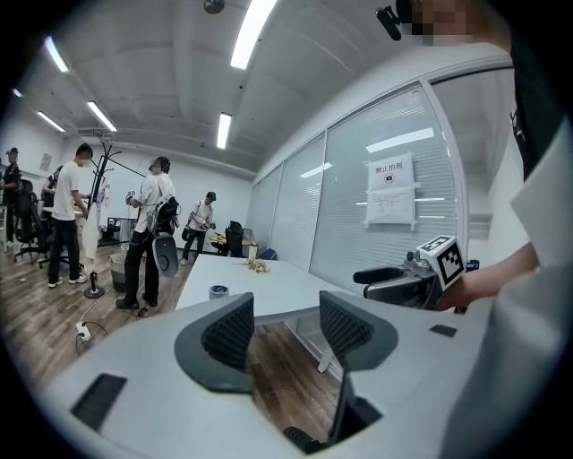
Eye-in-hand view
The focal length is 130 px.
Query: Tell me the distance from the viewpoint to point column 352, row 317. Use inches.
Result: Looks like 2.4 in.
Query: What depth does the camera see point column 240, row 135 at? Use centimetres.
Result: Its depth is about 316.7 cm.
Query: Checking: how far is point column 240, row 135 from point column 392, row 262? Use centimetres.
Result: Straight line: 418.7 cm.
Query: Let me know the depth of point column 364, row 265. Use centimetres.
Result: 83.3 cm from the camera.
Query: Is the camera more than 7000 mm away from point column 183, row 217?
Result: no
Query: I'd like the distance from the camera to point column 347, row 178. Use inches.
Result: 41.5 in, roughly.
